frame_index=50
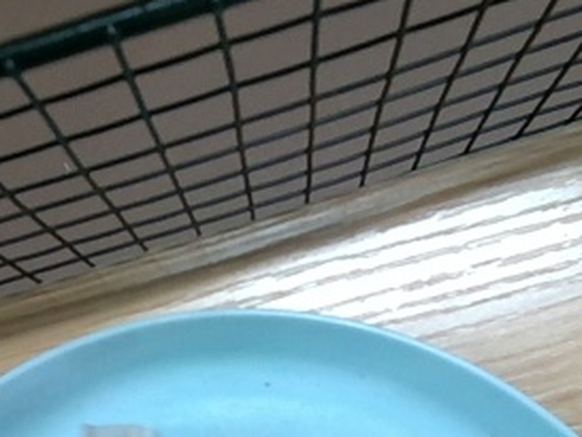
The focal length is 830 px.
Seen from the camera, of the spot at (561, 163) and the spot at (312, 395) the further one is the spot at (561, 163).
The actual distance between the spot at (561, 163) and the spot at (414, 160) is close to 3.4cm.
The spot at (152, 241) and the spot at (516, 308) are 8.5cm apart.
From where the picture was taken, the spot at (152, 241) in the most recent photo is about 19.3cm away.
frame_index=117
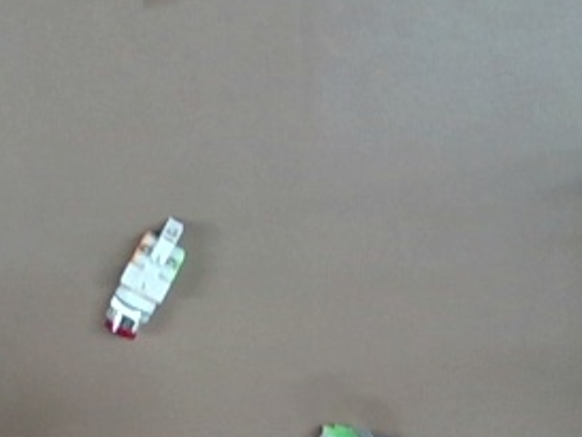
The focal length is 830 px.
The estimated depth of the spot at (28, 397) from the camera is 55.4cm.
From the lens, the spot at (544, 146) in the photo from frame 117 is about 57.9cm away.
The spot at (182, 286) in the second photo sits 55.9cm from the camera.
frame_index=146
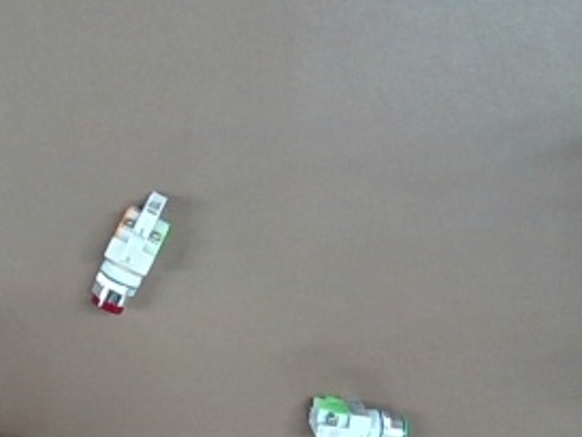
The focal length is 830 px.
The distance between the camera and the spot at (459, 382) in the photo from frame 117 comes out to 59.0cm.
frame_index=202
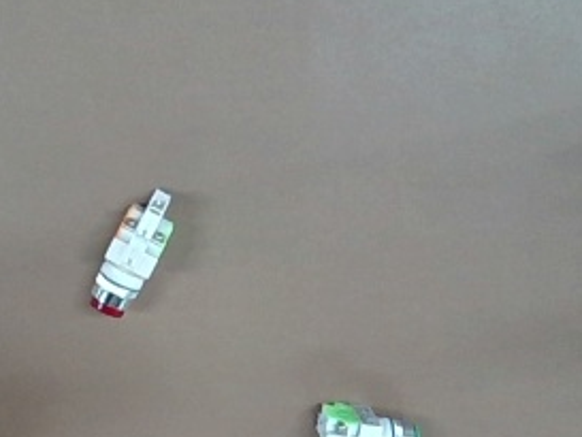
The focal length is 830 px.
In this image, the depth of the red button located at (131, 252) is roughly 49.4cm.
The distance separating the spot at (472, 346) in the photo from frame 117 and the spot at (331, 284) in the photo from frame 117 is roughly 10.9cm.
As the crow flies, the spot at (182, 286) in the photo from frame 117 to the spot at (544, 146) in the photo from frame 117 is 26.0cm.
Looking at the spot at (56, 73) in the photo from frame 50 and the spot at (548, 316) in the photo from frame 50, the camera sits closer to the spot at (548, 316) in the photo from frame 50.
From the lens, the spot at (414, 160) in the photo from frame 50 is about 20.2cm away.
